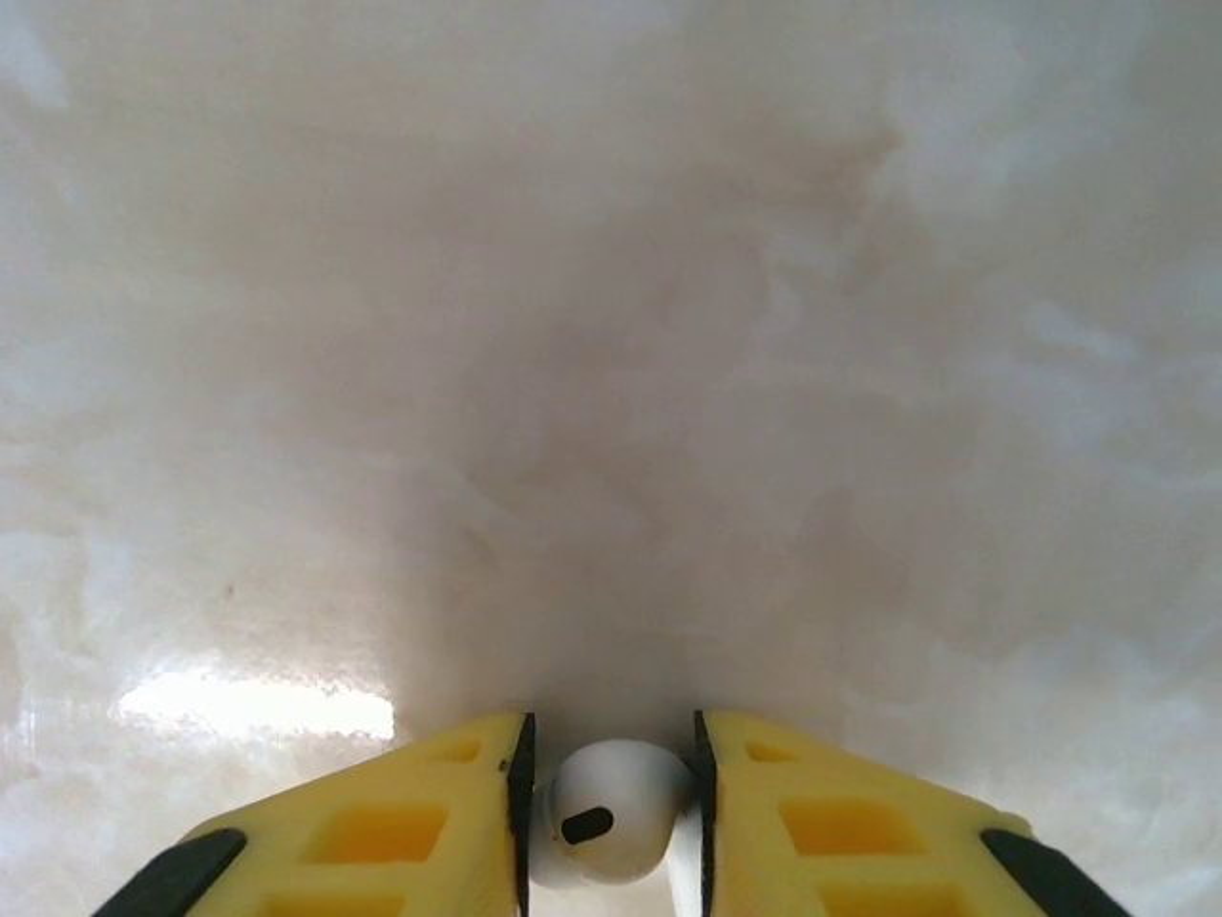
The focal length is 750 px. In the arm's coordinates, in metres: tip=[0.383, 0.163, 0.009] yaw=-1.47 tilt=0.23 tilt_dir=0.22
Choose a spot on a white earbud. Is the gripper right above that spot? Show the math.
White earbud: at (604, 816)
Going straight down, the gripper lands at: (616, 750)
Offset right in the picture ≈ 0.000 m
Offset up in the picture ≈ -0.002 m
Picture right, in the arm's axes = (cos(yaw), sin(yaw)) = (cos(-1.47), sin(-1.47)) = (0.101, -0.995)
Picture up, in the arm's axes = (-sin(yaw), cos(yaw)) = (0.995, 0.101)
Move = offset right × picture right + offset up × picture up = 0.000 × (0.101, -0.995) + (-0.002) × (0.995, 0.101) = (-0.002, 0.000) m
Target = tip + move = (0.383, 0.163) + (-0.002, 0.000) = (0.381, 0.163) m
Length of the move = √((-0.002)² + 0.000²) = 0.002 m
Lined up (within 0.02 m)? 0.002 < 0.02, so yes
